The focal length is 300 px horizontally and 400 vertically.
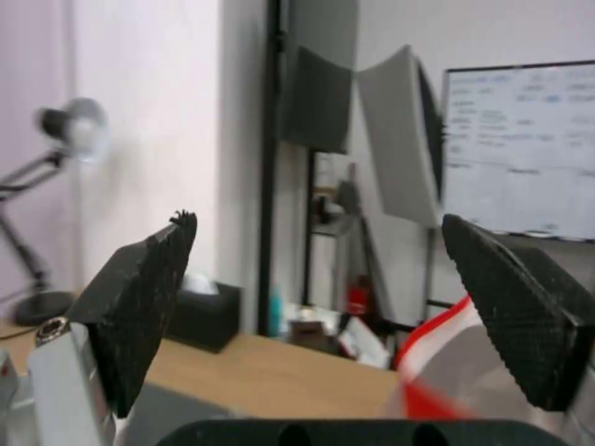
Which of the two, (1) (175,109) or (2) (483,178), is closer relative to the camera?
(1) (175,109)

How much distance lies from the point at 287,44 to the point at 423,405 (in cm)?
75.2

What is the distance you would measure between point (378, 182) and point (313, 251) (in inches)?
21.92

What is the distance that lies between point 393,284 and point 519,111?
1489 mm

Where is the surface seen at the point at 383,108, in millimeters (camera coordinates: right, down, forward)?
(471, -475, 1688)

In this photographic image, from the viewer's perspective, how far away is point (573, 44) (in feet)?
7.26

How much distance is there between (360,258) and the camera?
2.94m

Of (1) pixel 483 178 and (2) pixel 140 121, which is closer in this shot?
(2) pixel 140 121

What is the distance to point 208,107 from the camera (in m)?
0.84

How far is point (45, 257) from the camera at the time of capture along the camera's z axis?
1005 millimetres

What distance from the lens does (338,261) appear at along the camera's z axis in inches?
80.98

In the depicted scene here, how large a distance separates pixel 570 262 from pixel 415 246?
1.17 meters

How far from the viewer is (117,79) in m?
0.92

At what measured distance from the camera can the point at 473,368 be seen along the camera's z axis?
28.8 centimetres

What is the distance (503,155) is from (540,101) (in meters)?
0.36

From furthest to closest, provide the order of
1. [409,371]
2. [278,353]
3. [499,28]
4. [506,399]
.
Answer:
1. [499,28]
2. [278,353]
3. [506,399]
4. [409,371]

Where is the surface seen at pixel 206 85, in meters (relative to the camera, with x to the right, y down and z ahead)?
(-0.258, -0.282, 0.832)

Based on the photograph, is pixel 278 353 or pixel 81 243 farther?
pixel 81 243

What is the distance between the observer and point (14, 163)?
98.0 cm

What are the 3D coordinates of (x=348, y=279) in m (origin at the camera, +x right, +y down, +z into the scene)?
(0.466, 0.410, 2.851)

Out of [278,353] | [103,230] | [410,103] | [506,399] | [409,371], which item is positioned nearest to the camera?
[409,371]

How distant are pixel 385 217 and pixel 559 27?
167.2 centimetres

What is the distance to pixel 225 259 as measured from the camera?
92.4 cm
